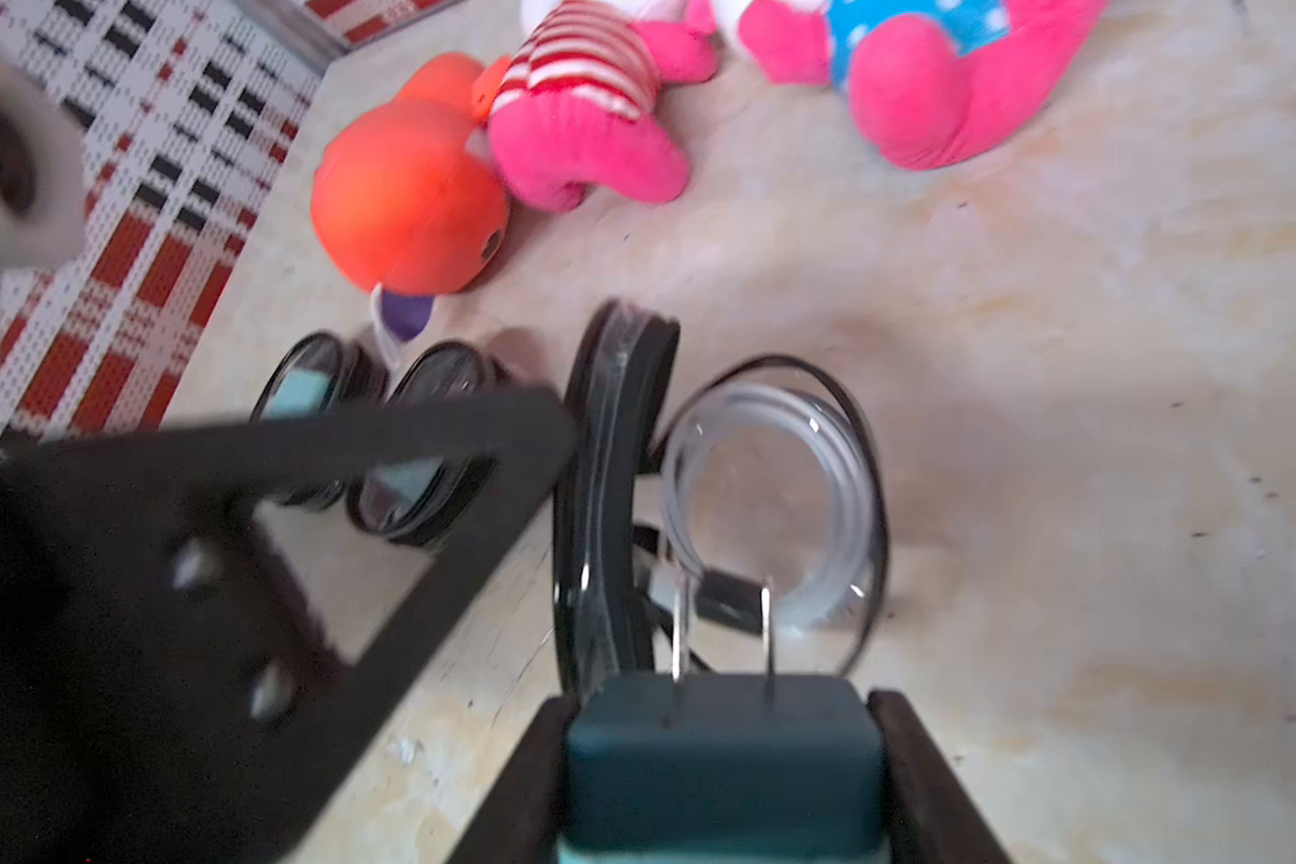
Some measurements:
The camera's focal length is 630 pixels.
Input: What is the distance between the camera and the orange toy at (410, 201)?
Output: Roughly 333 mm.
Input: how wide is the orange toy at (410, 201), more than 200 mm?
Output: nope
